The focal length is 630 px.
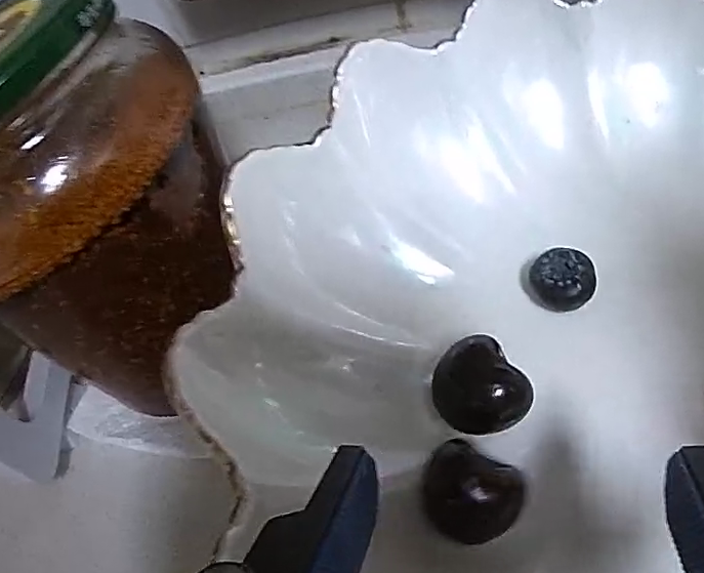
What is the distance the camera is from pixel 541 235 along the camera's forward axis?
0.717ft

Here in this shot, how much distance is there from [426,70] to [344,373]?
0.363 ft

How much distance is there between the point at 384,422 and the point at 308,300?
43 millimetres

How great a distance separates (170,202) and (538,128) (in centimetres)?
13.8

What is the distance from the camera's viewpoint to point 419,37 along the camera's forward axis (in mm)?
265

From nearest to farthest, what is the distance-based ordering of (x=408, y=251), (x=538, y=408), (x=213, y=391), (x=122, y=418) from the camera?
(x=213, y=391) → (x=538, y=408) → (x=408, y=251) → (x=122, y=418)

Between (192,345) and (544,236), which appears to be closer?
(192,345)

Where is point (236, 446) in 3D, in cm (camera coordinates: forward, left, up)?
(15.1, 3.0, -3.8)

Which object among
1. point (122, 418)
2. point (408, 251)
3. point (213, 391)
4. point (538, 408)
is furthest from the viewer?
point (122, 418)

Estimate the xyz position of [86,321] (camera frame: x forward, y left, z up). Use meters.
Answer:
(0.175, 0.079, -0.010)

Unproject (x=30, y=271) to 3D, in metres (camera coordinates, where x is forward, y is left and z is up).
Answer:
(0.155, 0.088, 0.004)

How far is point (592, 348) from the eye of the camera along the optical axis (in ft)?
0.63

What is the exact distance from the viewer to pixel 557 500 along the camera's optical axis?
166 mm

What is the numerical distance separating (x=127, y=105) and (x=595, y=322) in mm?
159

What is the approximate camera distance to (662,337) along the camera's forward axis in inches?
7.30

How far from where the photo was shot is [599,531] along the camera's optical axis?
157mm

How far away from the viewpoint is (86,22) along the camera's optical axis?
5.58 inches

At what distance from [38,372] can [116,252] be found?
0.11m

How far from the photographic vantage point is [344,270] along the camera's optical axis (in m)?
0.20

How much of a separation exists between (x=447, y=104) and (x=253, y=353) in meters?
0.11

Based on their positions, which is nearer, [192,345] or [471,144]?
[192,345]

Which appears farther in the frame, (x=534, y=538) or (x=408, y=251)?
(x=408, y=251)

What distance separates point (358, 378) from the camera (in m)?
0.19
